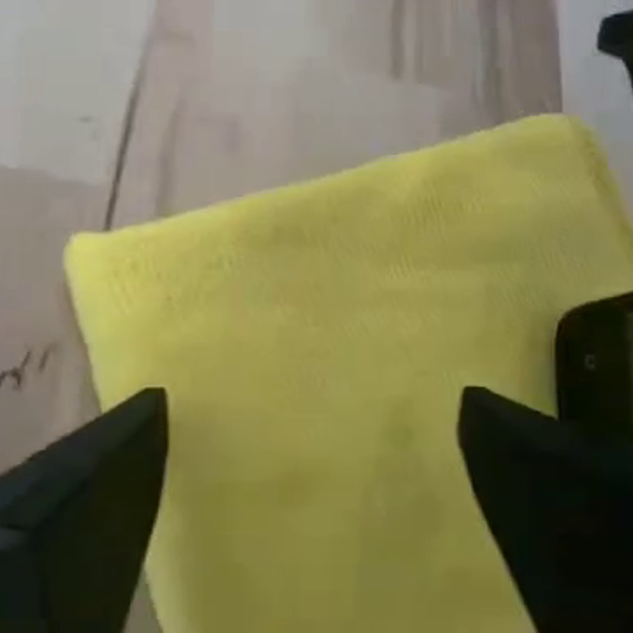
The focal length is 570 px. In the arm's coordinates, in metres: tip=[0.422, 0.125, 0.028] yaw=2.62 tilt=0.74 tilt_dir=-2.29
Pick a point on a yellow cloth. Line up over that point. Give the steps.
Yellow cloth: pixel (359, 291)
Spot straight below the gripper: (289, 439)
Offset right in the image ~ 0.017 m
Offset up in the image ~ 0.037 m
Image right, in the arm's axes = (cos(yaw), sin(yaw)) = (cos(2.62), sin(2.62)) = (-0.867, 0.498)
Image up, in the arm's axes = (-sin(yaw), cos(yaw)) = (-0.498, -0.867)
Move = offset right * image right + offset up * image up = 0.017 * (-0.867, 0.498) + 0.037 * (-0.498, -0.867) = (-0.033, -0.024) m
Goal = tip + move = (0.422, 0.125) + (-0.033, -0.024) = (0.389, 0.101) m
Distance to move = sqrt((-0.033)**2 + (-0.024)**2) = 0.041 m
Lined up already (within 0.02 m)? 0.041 >= 0.02, so no
